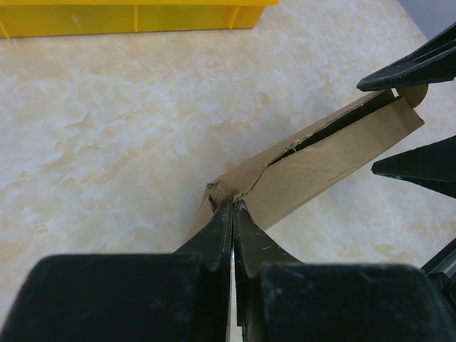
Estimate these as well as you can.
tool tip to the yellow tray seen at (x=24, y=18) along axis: 19.9 centimeters
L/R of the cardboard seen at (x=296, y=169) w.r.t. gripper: right
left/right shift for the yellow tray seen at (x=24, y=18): left 20.2 centimeters
